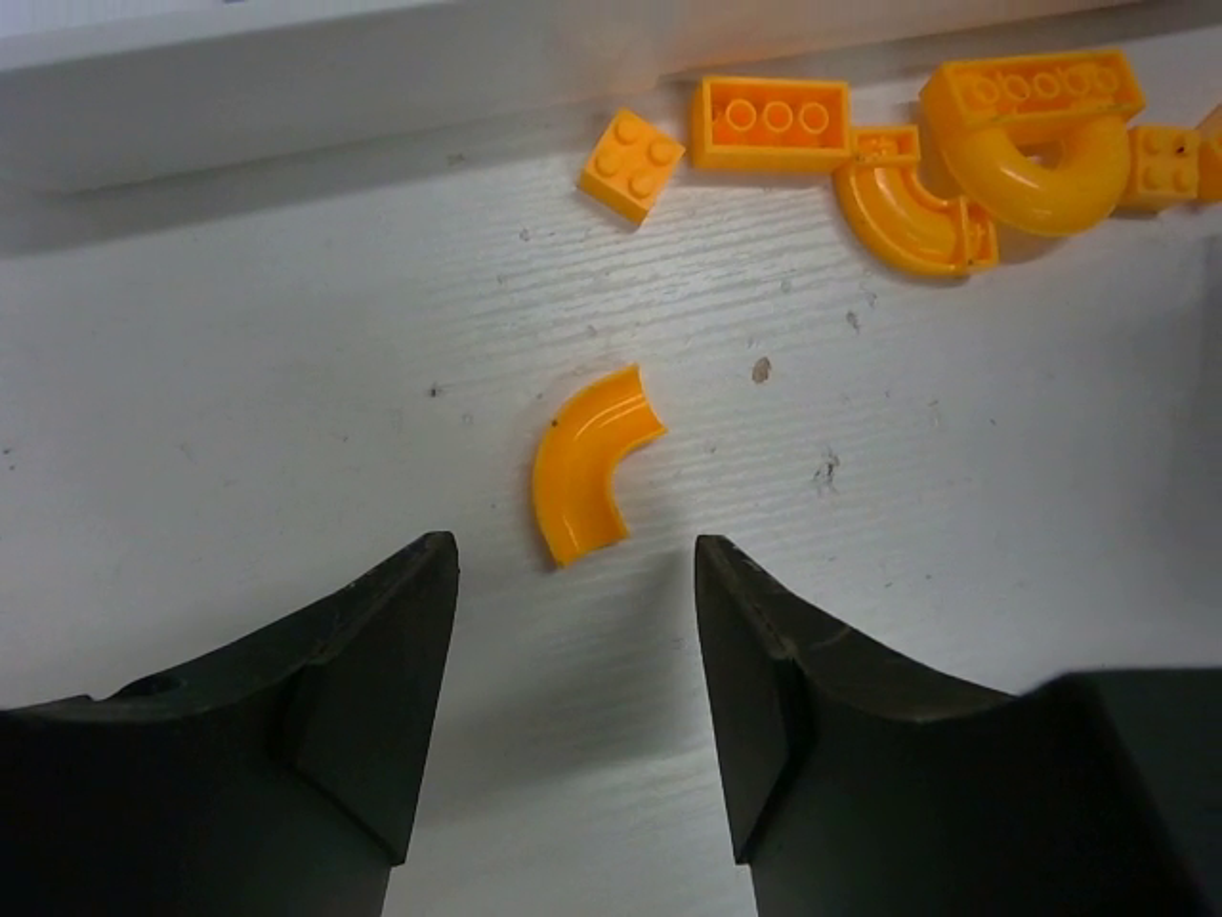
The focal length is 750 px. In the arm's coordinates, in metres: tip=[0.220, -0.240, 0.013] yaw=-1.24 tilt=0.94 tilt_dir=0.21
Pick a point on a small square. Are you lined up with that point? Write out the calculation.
Small square: pixel (631, 167)
Where the gripper would land if lowered straight down: (584, 549)
Offset right in the picture ≈ 0.010 m
Offset up in the picture ≈ 0.078 m
Picture right, in the arm's axes = (cos(yaw), sin(yaw)) = (cos(-1.24), sin(-1.24)) = (0.325, -0.946)
Picture up, in the arm's axes = (-sin(yaw), cos(yaw)) = (0.946, 0.325)
Move = offset right · picture right + offset up · picture up = 0.010 · (0.325, -0.946) + 0.078 · (0.946, 0.325) = (0.077, 0.016) m
Target = tip + move = (0.220, -0.240) + (0.077, 0.016) = (0.297, -0.224) m
Length of the move = √(0.077² + 0.016²) = 0.079 m
Lined up (within 0.02 m)? 0.079 ≥ 0.02, so no
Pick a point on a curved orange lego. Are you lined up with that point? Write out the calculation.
Curved orange lego: pixel (608, 419)
Where the gripper would land if lowered straight down: (584, 549)
Offset right in the picture ≈ 0.005 m
Offset up in the picture ≈ 0.027 m
Picture right, in the arm's axes = (cos(yaw), sin(yaw)) = (cos(-1.24), sin(-1.24)) = (0.325, -0.946)
Picture up, in the arm's axes = (-sin(yaw), cos(yaw)) = (0.946, 0.325)
Move = offset right · picture right + offset up · picture up = 0.005 · (0.325, -0.946) + 0.027 · (0.946, 0.325) = (0.027, 0.004) m
Target = tip + move = (0.220, -0.240) + (0.027, 0.004) = (0.247, -0.236) m
Length of the move = √(0.027² + 0.004²) = 0.027 m
Lined up (within 0.02 m)? 0.027 ≥ 0.02, so no
